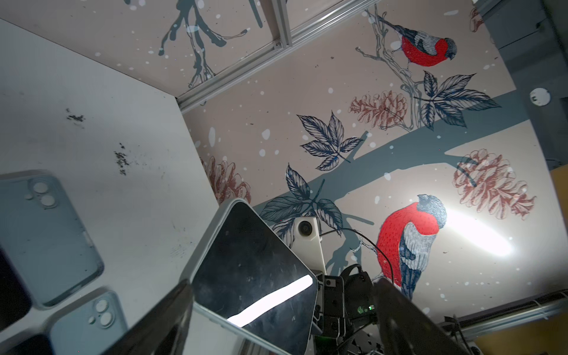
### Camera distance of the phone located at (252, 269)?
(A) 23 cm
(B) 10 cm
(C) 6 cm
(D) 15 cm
D

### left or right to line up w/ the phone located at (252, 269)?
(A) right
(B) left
B

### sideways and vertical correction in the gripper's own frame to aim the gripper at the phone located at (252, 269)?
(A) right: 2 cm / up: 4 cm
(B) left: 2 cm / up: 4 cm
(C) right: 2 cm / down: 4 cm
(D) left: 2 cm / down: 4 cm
D

